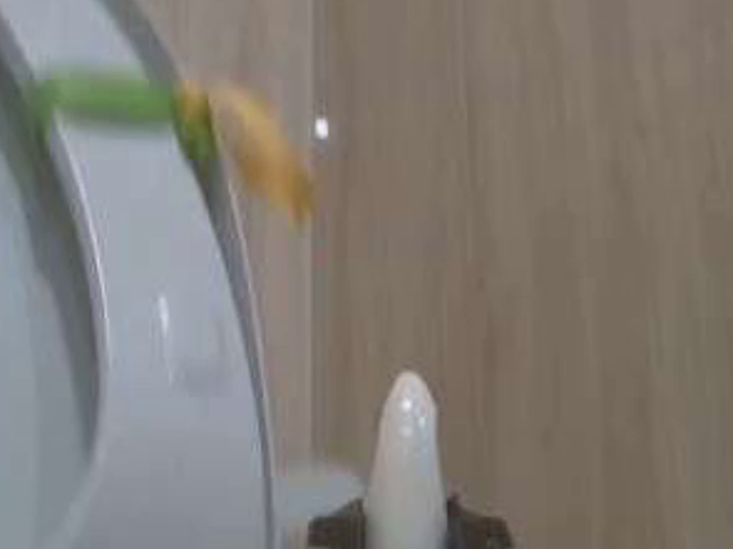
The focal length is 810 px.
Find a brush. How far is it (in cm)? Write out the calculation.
Pixel: (403, 473)
Edges: (364, 504), (446, 504)
Size in the image = 446 − 364 = 82 px
Real size ≈ 1.9 cm
Depth = focal length × real size / size in the image = 810 × 1.9 / 82 = 18.8 cm
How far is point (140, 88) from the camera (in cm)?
47.7
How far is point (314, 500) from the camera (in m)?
0.70
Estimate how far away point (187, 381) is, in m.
0.41
